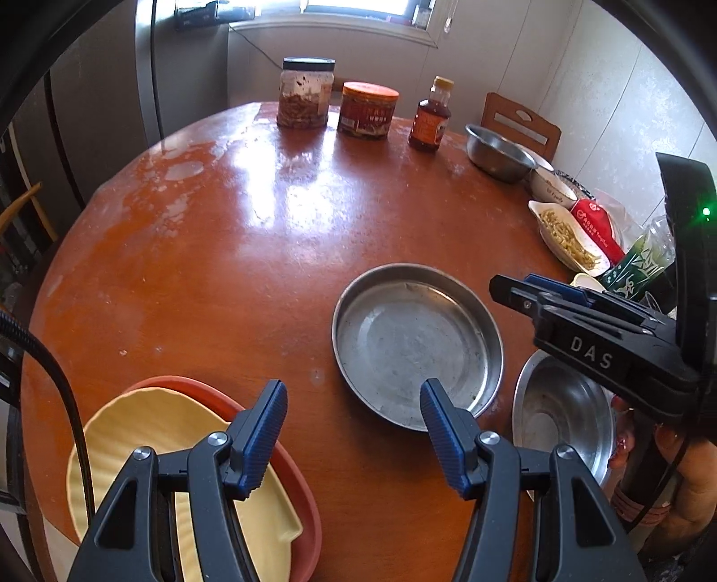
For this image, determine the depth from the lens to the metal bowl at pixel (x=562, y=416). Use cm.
19.6 cm
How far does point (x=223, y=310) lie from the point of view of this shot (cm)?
20.2 cm
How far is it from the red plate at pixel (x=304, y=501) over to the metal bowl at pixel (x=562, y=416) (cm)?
23.8 cm
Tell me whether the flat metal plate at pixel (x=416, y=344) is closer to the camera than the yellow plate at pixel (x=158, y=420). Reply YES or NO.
NO
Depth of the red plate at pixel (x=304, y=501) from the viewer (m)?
0.119 m
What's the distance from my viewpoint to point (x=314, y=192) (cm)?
30.2 cm
